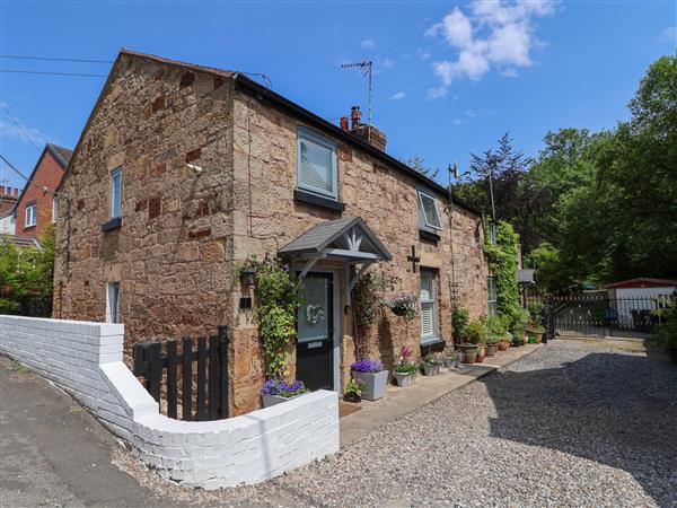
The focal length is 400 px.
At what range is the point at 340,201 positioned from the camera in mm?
7016

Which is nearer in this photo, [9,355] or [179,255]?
[179,255]

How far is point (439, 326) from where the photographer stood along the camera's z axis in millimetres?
10086

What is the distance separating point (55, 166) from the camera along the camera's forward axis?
67.4ft

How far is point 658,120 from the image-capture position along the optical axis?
2103 centimetres

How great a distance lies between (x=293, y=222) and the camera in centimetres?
607

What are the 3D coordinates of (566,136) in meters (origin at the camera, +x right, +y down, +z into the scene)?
(24.58, -12.68, 43.00)

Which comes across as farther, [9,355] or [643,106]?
[643,106]

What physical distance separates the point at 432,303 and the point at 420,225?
2.07 m

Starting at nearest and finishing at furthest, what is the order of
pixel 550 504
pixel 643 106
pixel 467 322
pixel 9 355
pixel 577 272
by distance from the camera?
pixel 550 504
pixel 9 355
pixel 467 322
pixel 643 106
pixel 577 272

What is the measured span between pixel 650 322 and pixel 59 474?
20.4 meters

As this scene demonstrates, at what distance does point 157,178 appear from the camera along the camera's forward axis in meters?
6.67

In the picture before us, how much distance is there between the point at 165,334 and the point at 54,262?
20.7 ft

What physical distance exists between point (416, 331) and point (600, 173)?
854 inches

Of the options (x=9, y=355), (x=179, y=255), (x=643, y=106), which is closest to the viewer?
(x=179, y=255)

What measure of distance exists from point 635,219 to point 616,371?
18.4m

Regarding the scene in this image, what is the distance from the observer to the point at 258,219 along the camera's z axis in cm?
549

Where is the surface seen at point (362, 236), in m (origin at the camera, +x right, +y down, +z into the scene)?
(0.39, -0.28, 6.36)

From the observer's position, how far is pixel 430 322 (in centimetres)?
996

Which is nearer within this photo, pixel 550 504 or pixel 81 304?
pixel 550 504

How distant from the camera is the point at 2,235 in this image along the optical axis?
1173cm

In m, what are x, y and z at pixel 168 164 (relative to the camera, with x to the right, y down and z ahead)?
(-2.74, -1.45, 6.45)

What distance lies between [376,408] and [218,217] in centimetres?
374
